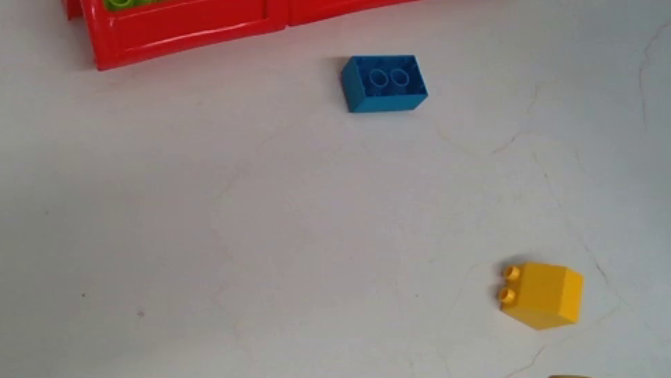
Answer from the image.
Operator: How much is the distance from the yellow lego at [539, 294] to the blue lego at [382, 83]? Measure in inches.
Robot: 6.3 in
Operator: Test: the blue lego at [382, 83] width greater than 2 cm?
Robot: yes
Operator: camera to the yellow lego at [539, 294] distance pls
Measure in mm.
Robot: 319 mm
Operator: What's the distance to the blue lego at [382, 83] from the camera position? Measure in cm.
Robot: 34.4 cm
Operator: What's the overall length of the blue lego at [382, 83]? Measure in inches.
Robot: 2.0 in
